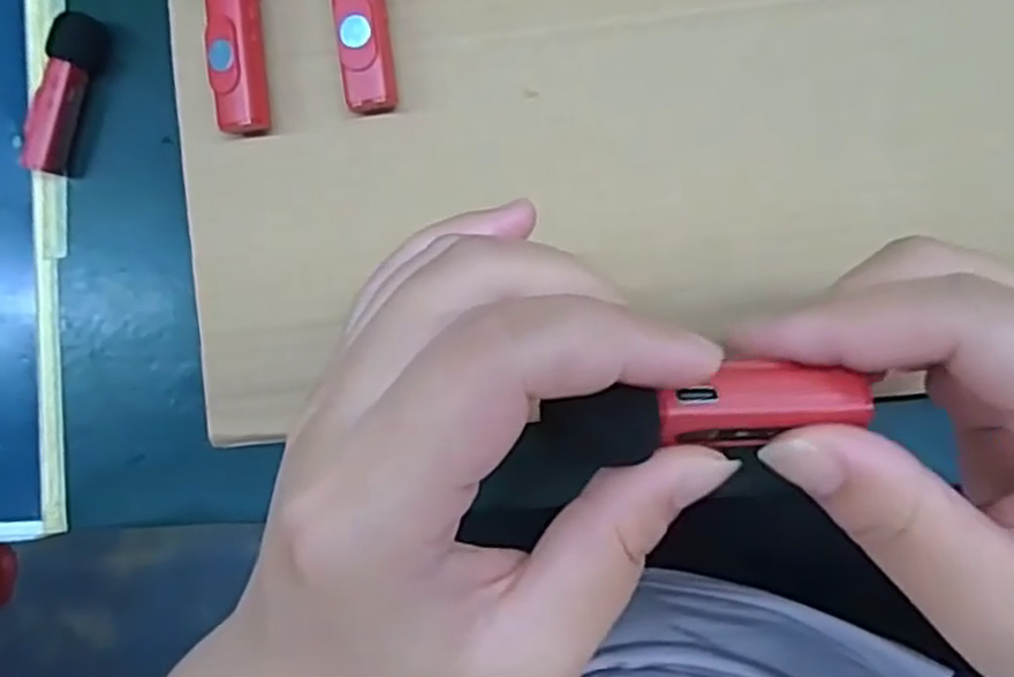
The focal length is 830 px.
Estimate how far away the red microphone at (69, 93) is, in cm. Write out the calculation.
Edges: (88, 14), (40, 173)
Real size across the view: about 6.7 cm
Size in the image = sqrt((88 - 40)^2 + (173 - 14)^2) = 166 px
Depth = focal length * real size / size in the image = 830 * 6.7 / 166 = 33.5 cm
